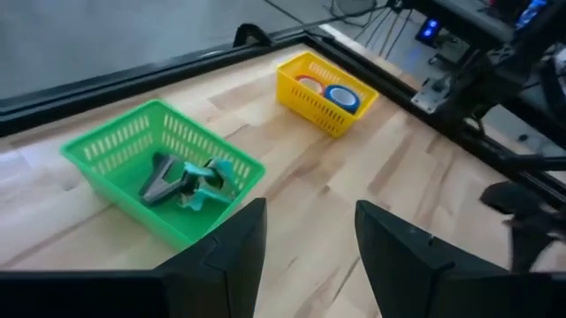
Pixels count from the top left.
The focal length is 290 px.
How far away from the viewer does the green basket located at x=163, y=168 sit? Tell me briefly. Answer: Depth: 34.7 centimetres.
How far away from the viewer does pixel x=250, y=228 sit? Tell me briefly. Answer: Depth: 8.0 centimetres.
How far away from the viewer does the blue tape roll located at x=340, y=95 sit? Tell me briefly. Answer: Depth: 56.0 centimetres.
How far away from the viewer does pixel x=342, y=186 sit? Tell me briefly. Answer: Depth: 47.9 centimetres.
